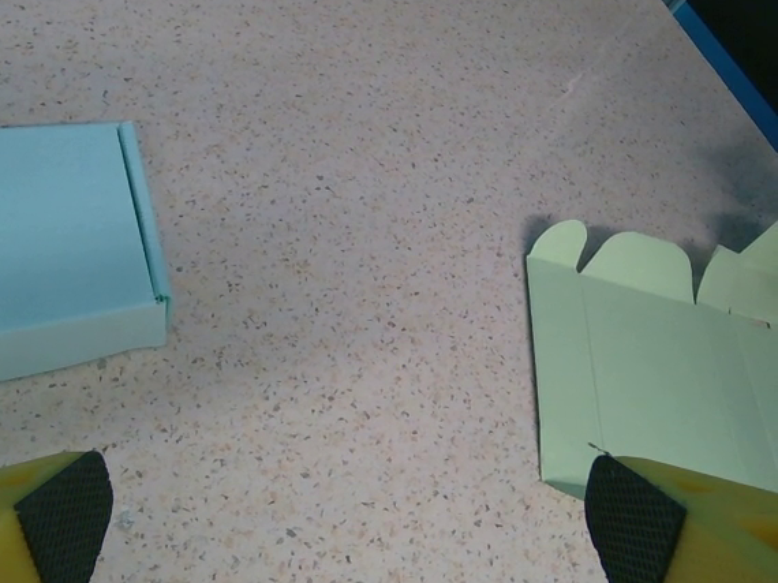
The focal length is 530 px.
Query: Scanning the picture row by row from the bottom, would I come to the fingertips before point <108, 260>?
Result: Yes.
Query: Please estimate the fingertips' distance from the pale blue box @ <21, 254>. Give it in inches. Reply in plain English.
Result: Distance from the fingertips to the pale blue box @ <21, 254>: 7.5 inches.
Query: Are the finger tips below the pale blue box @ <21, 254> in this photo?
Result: Yes.
